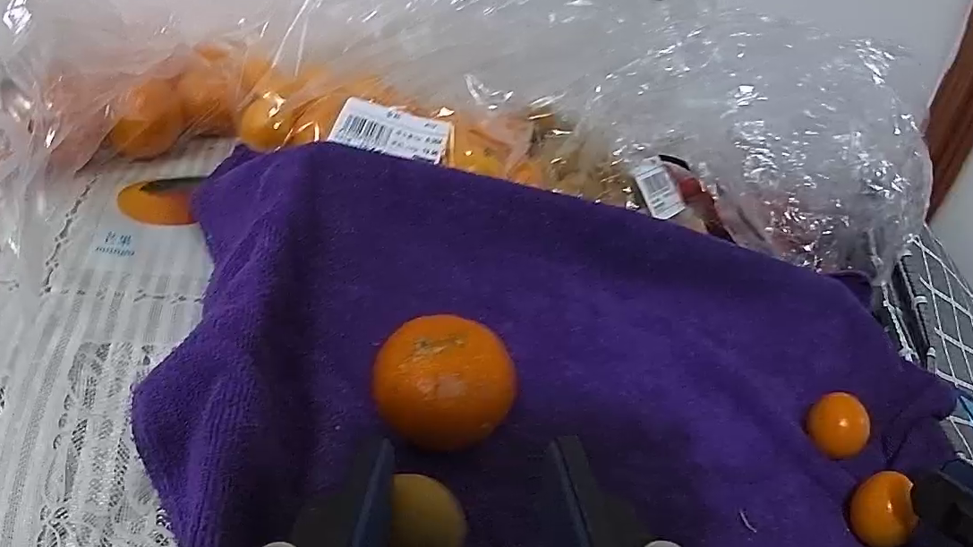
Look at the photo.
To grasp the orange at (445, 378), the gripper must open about 4.2 cm.
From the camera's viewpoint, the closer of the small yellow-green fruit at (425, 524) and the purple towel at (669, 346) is the small yellow-green fruit.
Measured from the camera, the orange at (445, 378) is 15.0 cm away.
